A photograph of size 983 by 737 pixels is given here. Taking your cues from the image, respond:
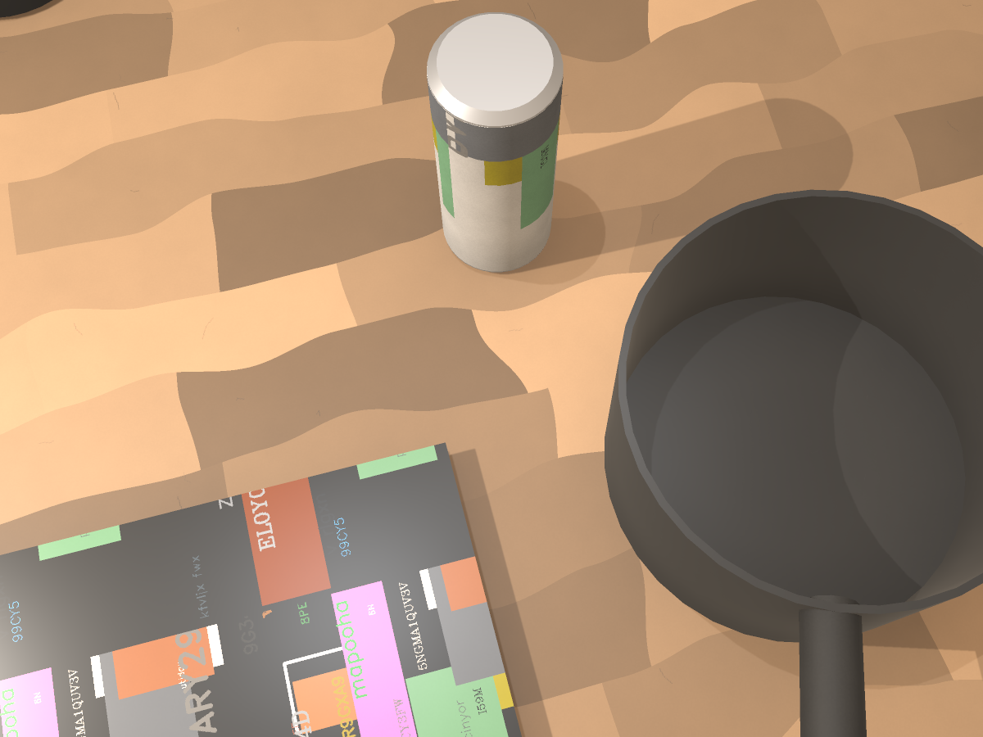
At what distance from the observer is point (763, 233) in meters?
0.481

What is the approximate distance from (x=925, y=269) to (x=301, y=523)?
0.945ft

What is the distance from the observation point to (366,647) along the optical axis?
47.3 centimetres

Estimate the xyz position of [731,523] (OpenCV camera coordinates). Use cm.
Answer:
(10.6, 6.9, 50.0)

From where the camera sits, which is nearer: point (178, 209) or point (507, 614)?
point (507, 614)

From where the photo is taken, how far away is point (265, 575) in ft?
1.588

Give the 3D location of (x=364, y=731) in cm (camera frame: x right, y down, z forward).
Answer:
(-5.2, 14.8, 46.1)

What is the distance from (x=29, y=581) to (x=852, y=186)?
1.405 ft

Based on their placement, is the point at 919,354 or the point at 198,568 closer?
the point at 198,568

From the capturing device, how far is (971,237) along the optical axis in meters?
0.555

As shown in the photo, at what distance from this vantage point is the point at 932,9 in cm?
60.4

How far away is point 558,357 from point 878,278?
148mm

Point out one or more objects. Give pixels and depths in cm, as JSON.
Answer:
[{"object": "can", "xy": [496, 137], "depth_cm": 43.6}]

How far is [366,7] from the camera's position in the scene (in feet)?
1.996

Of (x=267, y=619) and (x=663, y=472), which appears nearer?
(x=267, y=619)

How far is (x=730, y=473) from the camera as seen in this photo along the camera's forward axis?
1.669 feet

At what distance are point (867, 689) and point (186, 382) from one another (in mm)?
333

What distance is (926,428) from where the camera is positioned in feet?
1.691
